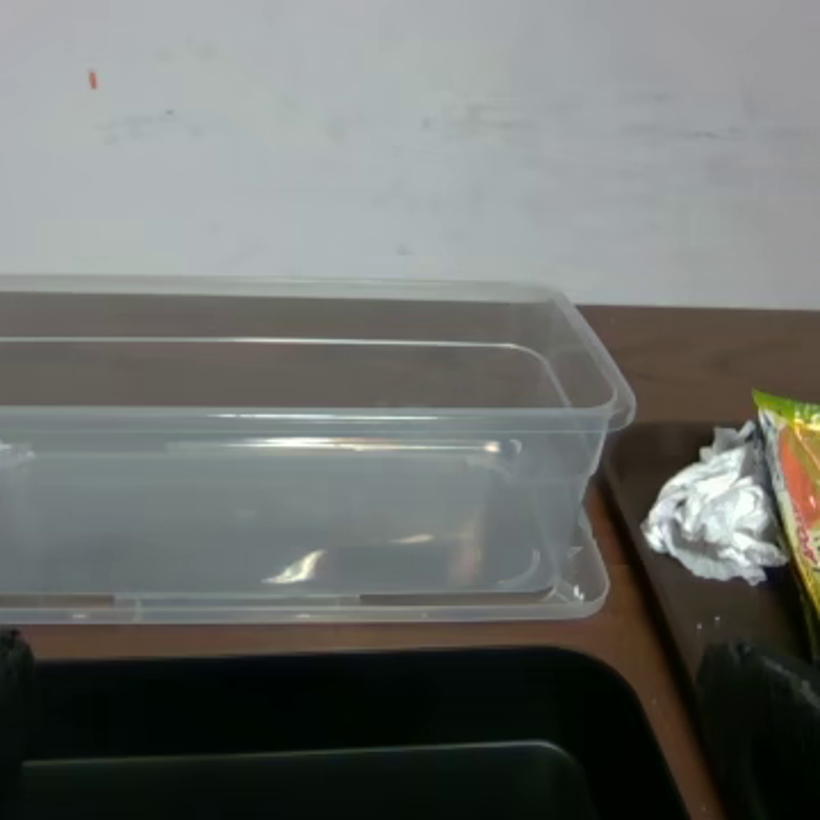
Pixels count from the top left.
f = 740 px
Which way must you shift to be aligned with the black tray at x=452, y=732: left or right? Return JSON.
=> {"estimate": "right"}
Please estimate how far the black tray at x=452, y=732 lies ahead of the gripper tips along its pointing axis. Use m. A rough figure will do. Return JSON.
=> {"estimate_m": 0.12}
